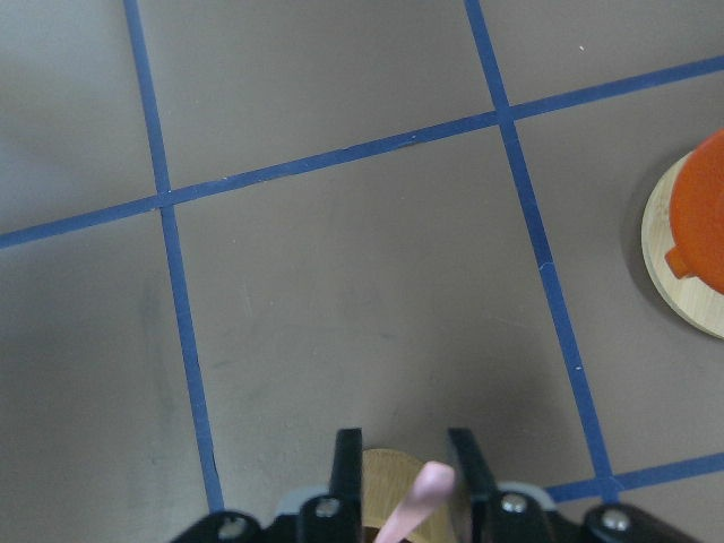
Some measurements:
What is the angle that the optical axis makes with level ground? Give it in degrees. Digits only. 80
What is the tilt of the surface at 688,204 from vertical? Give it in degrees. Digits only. 27
